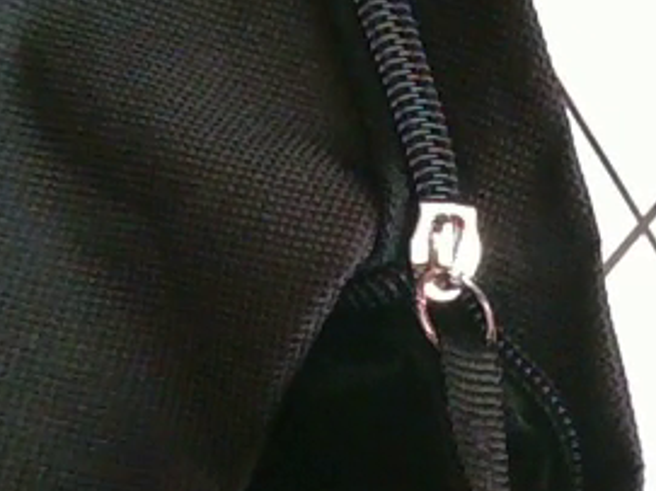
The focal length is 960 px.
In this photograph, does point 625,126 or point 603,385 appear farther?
point 625,126

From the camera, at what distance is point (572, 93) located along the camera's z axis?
0.981 ft

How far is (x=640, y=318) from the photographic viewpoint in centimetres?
29.0

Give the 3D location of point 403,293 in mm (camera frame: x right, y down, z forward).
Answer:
(10, 6, 127)

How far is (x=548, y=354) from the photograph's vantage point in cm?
12.0

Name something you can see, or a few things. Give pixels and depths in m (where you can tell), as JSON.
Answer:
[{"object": "silver zip slider", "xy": [446, 252], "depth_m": 0.120}, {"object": "black pull strap", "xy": [490, 460]}]

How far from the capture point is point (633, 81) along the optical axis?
317mm

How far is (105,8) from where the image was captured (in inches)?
4.73

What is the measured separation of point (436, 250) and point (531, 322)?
0.016m

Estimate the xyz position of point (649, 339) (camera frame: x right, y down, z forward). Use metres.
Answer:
(0.101, 0.029, 0.290)

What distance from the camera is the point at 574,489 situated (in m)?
0.118

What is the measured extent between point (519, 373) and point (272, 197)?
0.124 ft

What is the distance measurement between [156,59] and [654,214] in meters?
0.225

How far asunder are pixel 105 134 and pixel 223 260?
0.064ft

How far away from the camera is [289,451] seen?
0.436 ft

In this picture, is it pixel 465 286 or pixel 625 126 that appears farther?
pixel 625 126

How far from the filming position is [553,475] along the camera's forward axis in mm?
119
